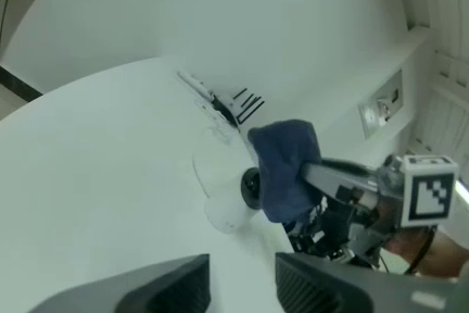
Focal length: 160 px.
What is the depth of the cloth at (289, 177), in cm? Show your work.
Physical size ≈ 15.2 cm
Edges: (279, 120), (298, 222)
Size in pixels = sqrt((298 - 279)^2 + (222 - 120)^2) = 104 px
Distance from the camera = focal length * physical size / size in pixels = 160 * 15.2 / 104 = 23.4 cm
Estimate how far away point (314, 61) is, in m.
0.943
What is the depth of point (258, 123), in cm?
120.4
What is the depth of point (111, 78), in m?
0.277
